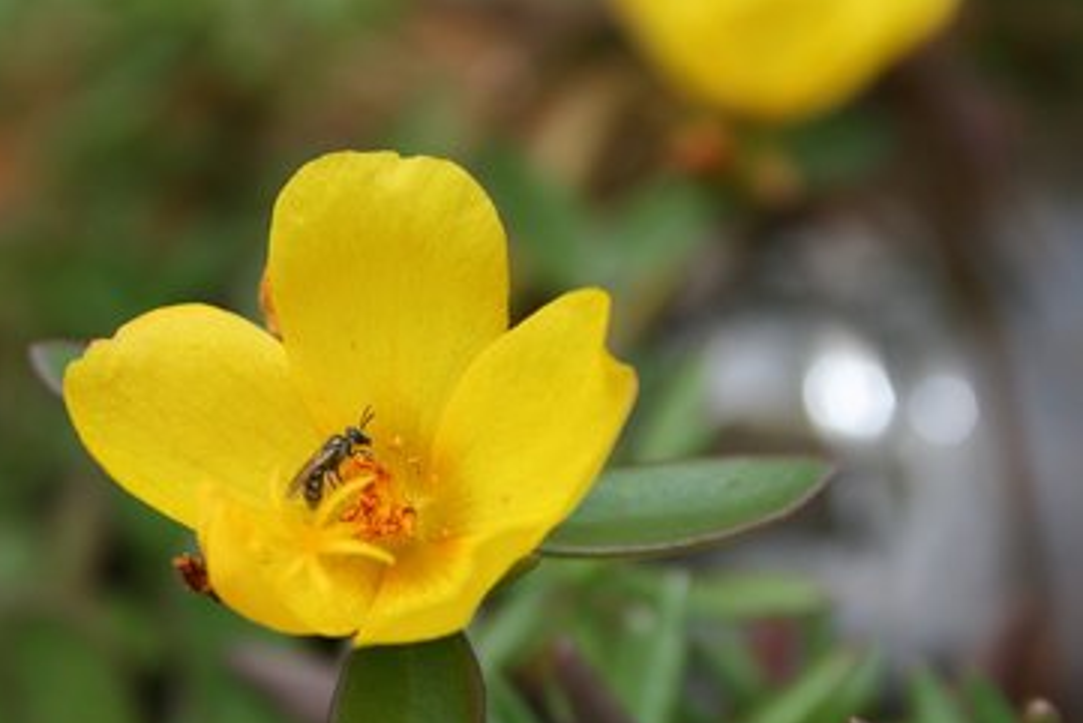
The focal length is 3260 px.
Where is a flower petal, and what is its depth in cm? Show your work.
Location: (385, 286)
Edge pixels: (382, 430), (385, 154)
Size in pixels = sqrt((385 - 382)^2 + (430 - 154)^2) = 276 px
True size: about 1.4 cm
Distance = focal length * true size / size in pixels = 3260 * 1.4 / 276 = 16.5 cm
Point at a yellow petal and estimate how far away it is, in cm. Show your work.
Location: (508, 466)
Edge pixels: (400, 640), (607, 298)
Size in pixels = sqrt((607 - 400)^2 + (640 - 298)^2) = 400 px
True size: about 2.0 cm
Distance = focal length * true size / size in pixels = 3260 * 2.0 / 400 = 16.3 cm
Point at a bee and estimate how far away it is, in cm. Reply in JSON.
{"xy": [331, 460], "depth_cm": 17.3}
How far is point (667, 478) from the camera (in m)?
0.175
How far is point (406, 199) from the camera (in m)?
0.168
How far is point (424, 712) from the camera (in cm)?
16.7
